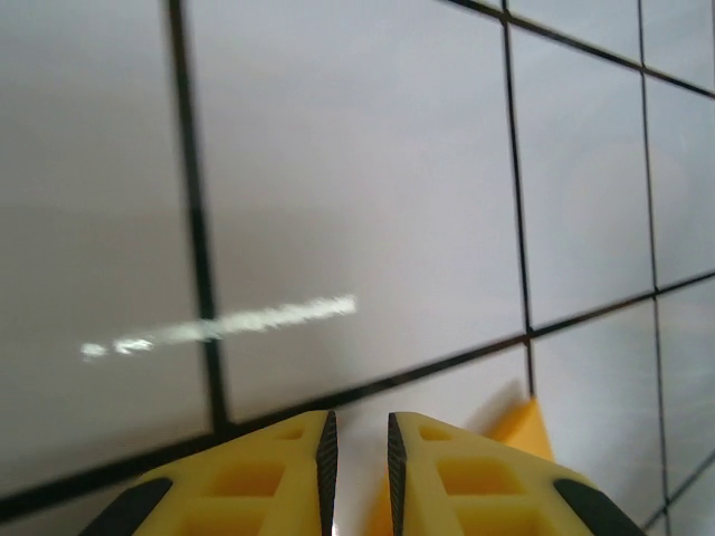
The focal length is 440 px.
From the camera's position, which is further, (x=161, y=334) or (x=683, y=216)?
(x=683, y=216)

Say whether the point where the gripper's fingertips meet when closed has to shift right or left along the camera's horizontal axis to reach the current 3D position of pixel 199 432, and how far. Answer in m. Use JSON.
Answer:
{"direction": "left", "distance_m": 0.030}

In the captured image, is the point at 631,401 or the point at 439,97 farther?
the point at 631,401

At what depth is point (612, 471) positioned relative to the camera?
0.571ft

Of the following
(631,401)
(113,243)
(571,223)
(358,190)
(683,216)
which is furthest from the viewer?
(683,216)

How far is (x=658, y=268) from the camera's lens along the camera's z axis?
20.1 cm

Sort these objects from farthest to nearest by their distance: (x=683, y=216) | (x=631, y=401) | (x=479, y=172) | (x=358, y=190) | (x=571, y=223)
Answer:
(x=683, y=216) → (x=631, y=401) → (x=571, y=223) → (x=479, y=172) → (x=358, y=190)

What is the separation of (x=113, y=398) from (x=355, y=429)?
5.2 centimetres

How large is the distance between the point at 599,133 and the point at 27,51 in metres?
0.178

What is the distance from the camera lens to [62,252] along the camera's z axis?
0.226ft

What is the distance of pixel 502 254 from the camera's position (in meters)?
0.133

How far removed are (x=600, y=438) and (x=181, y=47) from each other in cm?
18.6

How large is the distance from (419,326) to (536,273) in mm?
54

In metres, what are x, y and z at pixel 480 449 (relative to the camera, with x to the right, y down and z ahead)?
(0.021, 0.030, 0.073)

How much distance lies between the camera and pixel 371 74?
105 millimetres

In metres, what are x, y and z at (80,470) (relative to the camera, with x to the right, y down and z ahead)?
(-0.044, 0.032, 0.070)

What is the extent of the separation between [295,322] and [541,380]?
9.4 cm

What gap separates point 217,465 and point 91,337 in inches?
1.14

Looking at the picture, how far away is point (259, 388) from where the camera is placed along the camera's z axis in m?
0.088

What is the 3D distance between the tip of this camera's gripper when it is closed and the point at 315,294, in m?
0.031

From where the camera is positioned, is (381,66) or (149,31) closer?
(149,31)

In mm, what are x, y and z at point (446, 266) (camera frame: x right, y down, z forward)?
(24, -1, 119)

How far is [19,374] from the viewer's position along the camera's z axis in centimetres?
6.6

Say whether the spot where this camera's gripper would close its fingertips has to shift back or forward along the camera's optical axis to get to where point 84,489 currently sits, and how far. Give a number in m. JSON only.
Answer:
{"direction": "back", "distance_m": 0.023}

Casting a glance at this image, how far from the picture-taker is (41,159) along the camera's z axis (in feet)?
0.221

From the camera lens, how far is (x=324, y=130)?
97mm

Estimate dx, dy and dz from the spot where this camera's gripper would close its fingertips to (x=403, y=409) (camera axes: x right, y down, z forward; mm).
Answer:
(11, 0, 16)
